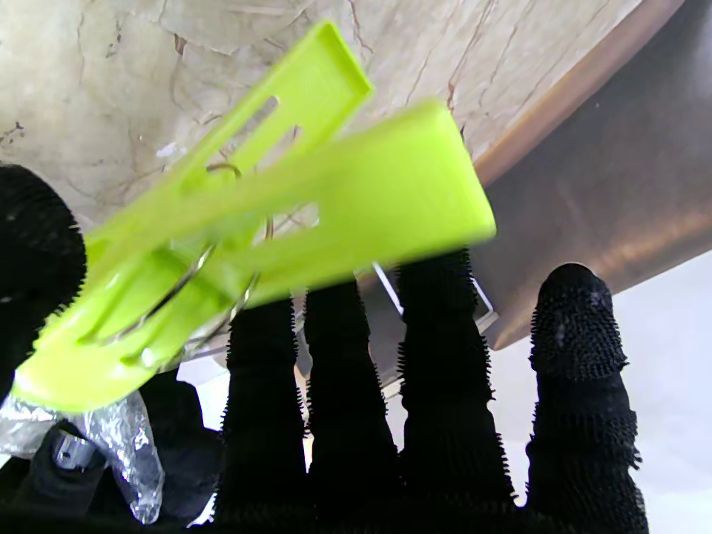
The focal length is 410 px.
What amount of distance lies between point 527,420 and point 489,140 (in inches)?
13.34

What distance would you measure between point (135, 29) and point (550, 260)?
0.41m

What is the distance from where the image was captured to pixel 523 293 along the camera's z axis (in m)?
0.47

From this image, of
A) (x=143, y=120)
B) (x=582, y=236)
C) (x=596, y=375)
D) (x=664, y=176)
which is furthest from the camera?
(x=582, y=236)

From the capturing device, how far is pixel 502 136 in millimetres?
457

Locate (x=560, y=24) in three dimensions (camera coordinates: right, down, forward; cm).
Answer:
(16.0, -19.0, 31.4)

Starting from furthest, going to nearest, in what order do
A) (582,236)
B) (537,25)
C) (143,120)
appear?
(582,236) → (537,25) → (143,120)

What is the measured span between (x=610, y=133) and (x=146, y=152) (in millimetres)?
392

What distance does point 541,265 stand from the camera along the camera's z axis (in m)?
0.45

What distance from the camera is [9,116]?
17.0 cm

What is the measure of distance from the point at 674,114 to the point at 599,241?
0.12 m

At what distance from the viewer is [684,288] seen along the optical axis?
13.48 inches

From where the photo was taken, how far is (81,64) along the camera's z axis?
0.17 meters

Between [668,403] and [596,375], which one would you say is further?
[668,403]

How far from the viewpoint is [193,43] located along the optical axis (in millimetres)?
179

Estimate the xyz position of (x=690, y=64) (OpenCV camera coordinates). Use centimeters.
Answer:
(27.7, -16.8, 32.3)

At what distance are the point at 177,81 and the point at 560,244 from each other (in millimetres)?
387

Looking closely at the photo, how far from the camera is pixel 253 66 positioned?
0.667 feet

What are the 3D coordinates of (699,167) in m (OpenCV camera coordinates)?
(0.288, -0.084, 0.324)

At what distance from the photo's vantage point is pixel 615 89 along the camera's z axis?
0.37 metres

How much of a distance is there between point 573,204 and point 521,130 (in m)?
0.10

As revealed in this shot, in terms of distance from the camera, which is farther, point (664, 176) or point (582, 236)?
point (582, 236)

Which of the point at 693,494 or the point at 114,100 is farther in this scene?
the point at 693,494
